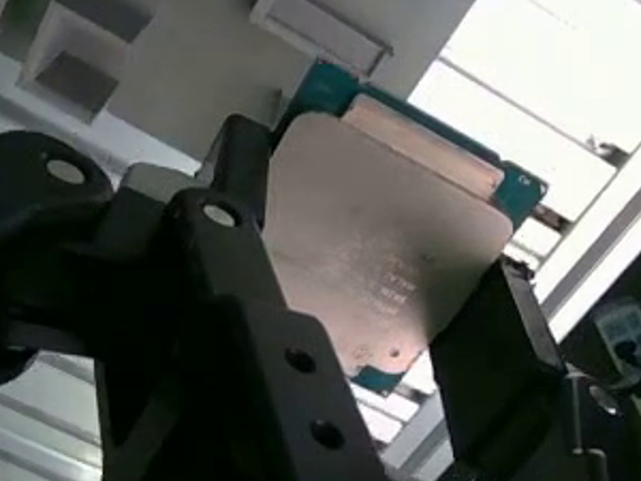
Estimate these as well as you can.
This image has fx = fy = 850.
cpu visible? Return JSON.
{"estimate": true}
